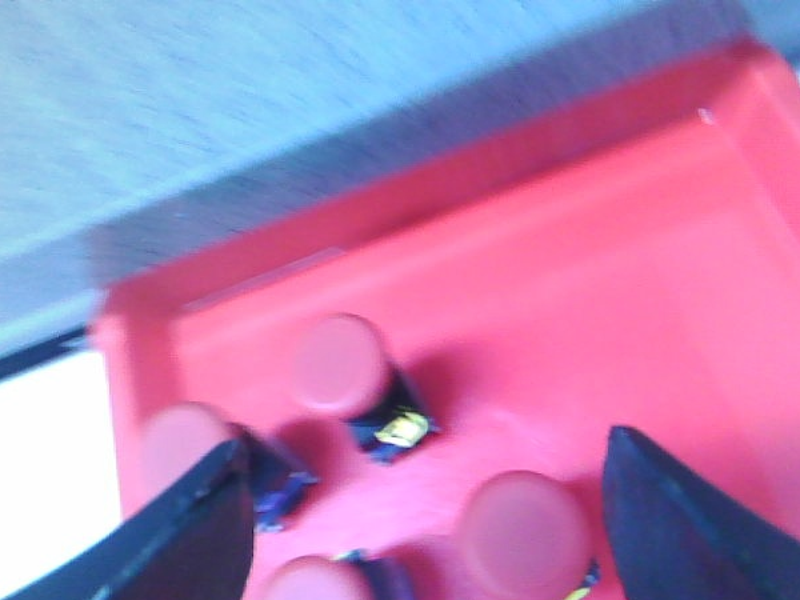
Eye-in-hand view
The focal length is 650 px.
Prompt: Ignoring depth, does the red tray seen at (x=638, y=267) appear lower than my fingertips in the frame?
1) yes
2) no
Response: 2

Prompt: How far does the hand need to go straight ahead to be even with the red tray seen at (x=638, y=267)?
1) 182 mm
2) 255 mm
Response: 1

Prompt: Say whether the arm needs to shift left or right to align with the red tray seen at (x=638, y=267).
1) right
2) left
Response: 1

